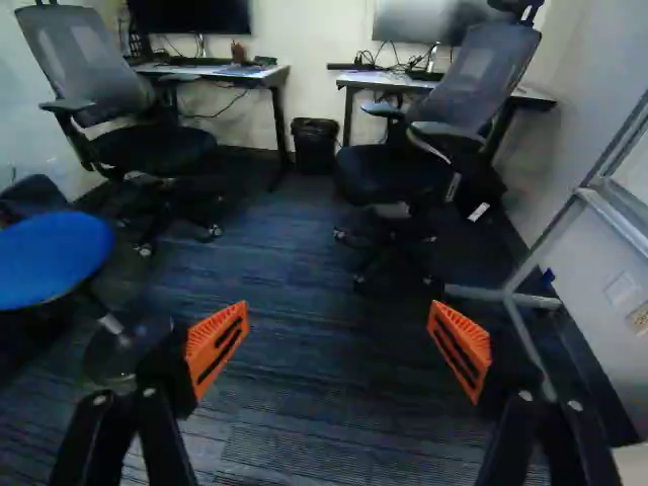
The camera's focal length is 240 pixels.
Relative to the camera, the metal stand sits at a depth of 90 cm.
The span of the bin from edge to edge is 33 cm.
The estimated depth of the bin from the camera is 193 cm.
